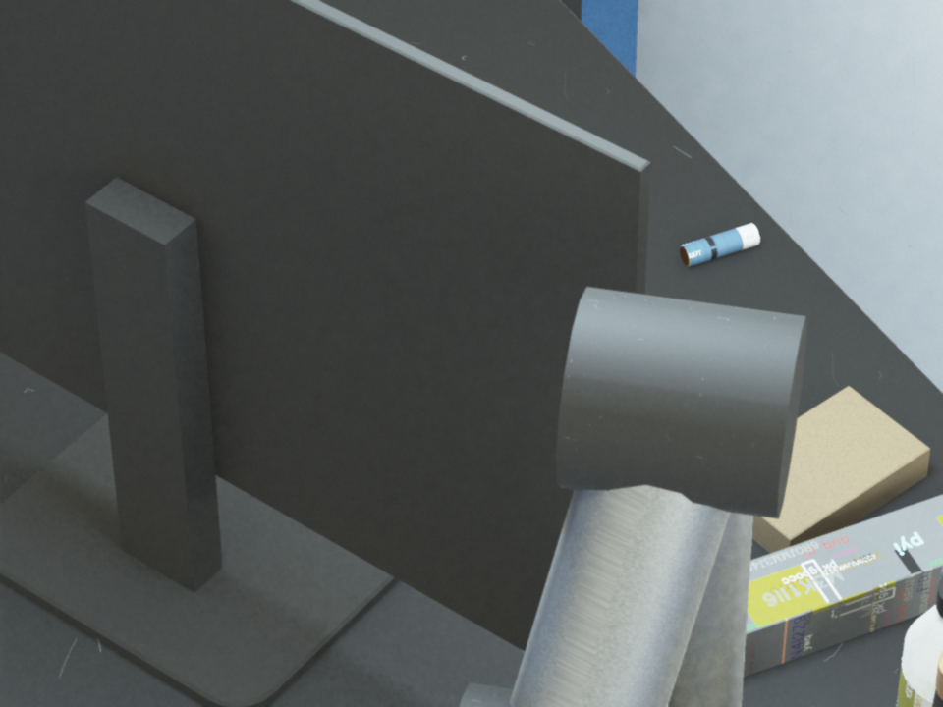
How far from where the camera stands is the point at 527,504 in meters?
1.81

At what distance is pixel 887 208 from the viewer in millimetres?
2842

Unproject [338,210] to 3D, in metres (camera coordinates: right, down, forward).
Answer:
(-0.066, -0.071, 1.766)

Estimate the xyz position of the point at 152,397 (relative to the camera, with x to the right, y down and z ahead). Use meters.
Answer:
(-0.174, 0.024, 1.927)

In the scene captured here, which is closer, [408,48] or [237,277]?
[408,48]

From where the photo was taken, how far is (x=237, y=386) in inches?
75.51

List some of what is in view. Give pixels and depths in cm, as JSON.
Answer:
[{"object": "box", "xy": [842, 470], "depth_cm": 206.9}]

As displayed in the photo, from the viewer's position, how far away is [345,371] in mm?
1845

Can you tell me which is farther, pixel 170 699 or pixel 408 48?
pixel 170 699

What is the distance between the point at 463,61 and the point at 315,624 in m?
0.52

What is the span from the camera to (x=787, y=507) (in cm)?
204.8

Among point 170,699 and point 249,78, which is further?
point 170,699

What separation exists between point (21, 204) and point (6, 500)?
0.21 meters

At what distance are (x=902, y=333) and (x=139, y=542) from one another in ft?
3.38

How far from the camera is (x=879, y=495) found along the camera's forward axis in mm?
2073

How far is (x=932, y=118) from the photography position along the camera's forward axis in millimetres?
2727

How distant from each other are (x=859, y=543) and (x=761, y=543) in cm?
7.0

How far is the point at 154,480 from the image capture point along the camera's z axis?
1.98m
